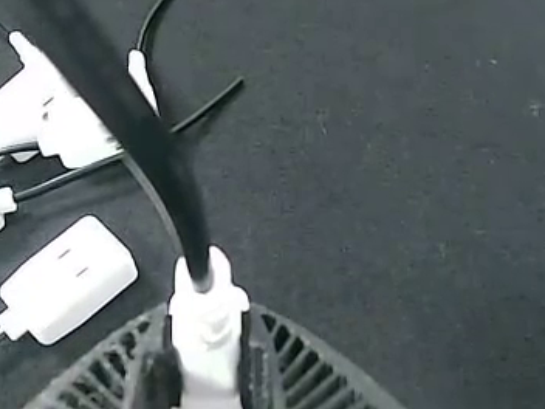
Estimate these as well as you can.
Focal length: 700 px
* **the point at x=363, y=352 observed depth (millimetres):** 271
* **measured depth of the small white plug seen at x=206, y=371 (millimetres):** 123
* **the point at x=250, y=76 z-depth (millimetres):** 356
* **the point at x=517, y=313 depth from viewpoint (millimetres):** 277
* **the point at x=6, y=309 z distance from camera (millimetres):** 289
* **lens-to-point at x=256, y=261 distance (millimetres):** 296
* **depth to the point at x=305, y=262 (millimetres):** 295
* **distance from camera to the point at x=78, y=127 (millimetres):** 314
